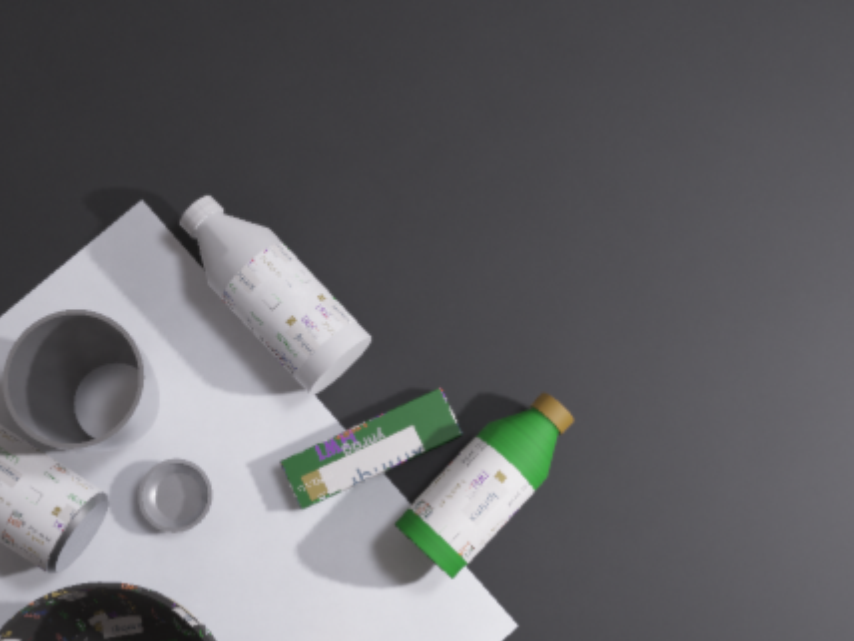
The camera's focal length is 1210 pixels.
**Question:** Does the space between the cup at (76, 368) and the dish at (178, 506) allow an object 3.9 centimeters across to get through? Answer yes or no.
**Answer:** No

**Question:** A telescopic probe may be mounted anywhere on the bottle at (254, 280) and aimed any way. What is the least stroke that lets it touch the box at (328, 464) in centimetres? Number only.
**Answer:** 3.3

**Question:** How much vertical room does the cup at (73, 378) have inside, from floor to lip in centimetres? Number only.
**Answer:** 10.8

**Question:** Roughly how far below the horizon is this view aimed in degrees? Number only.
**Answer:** 78

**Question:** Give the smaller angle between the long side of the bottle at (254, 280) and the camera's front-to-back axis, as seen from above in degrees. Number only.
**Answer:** 47

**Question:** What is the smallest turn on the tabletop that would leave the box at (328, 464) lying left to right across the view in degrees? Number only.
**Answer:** 25

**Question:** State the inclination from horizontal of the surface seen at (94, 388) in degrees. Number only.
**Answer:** 1

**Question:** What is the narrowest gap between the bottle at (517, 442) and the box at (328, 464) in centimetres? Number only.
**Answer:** 1.0

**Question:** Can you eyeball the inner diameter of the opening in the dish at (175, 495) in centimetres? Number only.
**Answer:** 4.6

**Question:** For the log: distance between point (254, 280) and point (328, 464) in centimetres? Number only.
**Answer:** 13.9

